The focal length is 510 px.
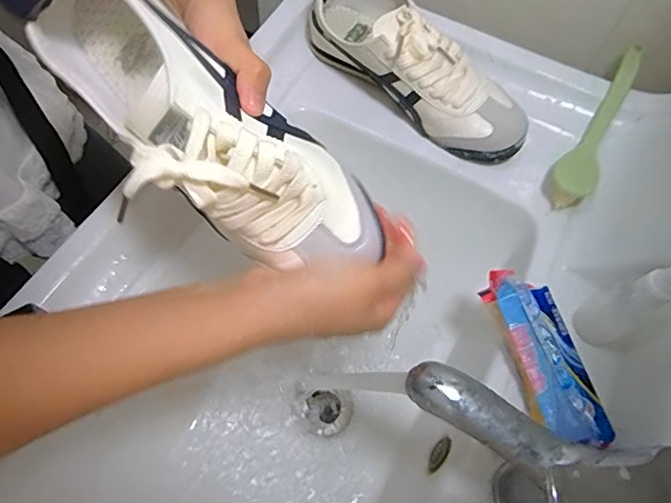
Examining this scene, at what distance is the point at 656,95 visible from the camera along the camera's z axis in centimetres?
51.9

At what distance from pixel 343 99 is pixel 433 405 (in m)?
0.375

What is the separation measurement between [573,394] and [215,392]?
332 millimetres

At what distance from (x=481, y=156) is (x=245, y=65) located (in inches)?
11.15

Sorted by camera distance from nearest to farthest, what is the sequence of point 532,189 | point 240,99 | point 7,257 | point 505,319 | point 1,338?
point 1,338 → point 240,99 → point 505,319 → point 7,257 → point 532,189

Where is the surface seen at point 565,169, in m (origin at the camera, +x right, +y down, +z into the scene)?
(0.213, -0.077, 0.479)

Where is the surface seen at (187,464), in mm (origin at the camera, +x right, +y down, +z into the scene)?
(-140, 200, 481)

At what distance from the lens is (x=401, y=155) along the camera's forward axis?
0.550 m

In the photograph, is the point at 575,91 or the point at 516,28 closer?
the point at 575,91

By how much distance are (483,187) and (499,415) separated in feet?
0.901

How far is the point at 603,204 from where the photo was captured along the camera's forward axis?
1.598 ft

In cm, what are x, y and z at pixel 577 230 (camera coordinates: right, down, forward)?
(22.5, -2.0, 48.3)

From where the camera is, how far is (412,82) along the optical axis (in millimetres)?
476

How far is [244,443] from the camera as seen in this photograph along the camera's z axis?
50.5cm

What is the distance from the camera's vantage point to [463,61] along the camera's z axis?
0.489 metres

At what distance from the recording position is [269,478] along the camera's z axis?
49.2 centimetres

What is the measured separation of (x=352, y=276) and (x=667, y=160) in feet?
1.199

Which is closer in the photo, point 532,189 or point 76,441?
point 76,441

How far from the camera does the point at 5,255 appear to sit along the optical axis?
45.1 centimetres

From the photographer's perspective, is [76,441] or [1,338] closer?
[1,338]

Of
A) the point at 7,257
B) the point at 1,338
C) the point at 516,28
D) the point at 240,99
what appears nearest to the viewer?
the point at 1,338

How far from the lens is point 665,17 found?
1.764ft

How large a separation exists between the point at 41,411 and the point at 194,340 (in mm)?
82
